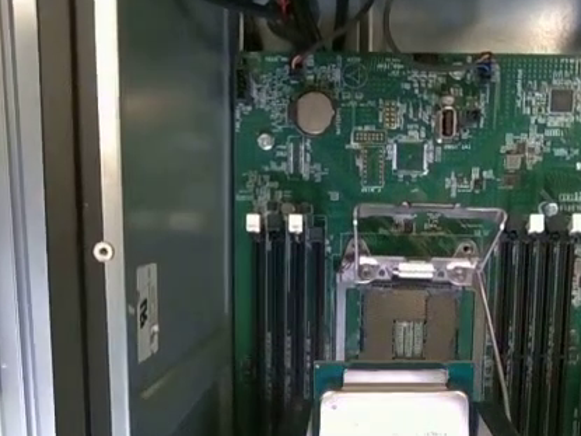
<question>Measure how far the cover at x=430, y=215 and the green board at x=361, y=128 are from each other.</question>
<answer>0.055 m</answer>
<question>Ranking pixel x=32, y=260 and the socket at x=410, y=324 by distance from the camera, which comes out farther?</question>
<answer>Pixel x=32, y=260</answer>
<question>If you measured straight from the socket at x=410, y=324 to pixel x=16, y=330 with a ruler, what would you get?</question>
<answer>0.227 m</answer>
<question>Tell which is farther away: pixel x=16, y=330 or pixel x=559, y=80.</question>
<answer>Pixel x=16, y=330</answer>
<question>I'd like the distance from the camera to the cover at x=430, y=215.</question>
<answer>0.272 m</answer>
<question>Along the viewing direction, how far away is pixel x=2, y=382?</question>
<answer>0.332 m</answer>
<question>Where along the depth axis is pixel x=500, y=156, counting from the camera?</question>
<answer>0.266 m</answer>
